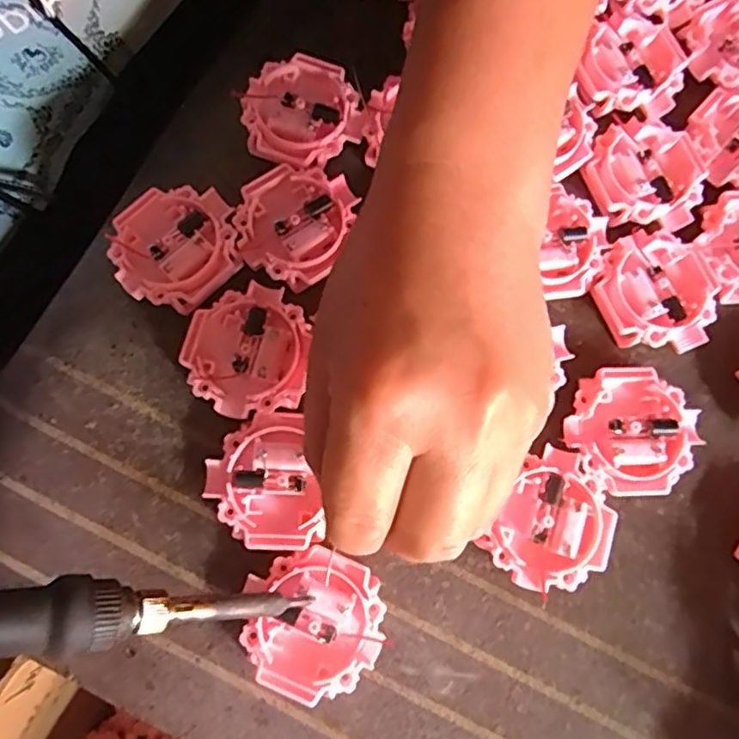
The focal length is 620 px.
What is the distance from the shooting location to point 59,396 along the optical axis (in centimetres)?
25.6

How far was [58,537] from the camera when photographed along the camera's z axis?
0.24 meters

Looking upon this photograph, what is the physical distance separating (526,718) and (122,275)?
0.797 ft

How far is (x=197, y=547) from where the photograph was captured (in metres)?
0.25

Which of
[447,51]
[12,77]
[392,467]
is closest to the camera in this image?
[392,467]

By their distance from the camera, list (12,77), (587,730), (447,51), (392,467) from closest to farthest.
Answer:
(392,467)
(447,51)
(587,730)
(12,77)

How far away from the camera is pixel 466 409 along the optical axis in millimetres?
161

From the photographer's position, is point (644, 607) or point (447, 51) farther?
point (644, 607)

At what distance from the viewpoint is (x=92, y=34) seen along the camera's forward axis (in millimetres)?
277

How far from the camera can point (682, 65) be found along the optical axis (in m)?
0.30

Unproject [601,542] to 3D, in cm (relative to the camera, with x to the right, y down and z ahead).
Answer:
(9.2, 6.8, 24.4)

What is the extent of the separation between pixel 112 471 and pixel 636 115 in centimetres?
28.4

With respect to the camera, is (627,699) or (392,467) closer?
(392,467)

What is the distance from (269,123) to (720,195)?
0.21m

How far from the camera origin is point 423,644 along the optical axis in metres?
0.24

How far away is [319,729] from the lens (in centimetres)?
23.4

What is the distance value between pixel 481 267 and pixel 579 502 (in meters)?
0.12

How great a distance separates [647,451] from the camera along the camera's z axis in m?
0.25

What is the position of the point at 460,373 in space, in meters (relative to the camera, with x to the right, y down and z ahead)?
(0.024, 0.001, 0.162)

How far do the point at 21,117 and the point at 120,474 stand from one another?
0.18 meters

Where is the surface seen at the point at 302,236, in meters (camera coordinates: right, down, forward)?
(-0.029, -0.057, 0.264)

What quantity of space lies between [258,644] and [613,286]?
0.21 m

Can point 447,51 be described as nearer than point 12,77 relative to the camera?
Yes
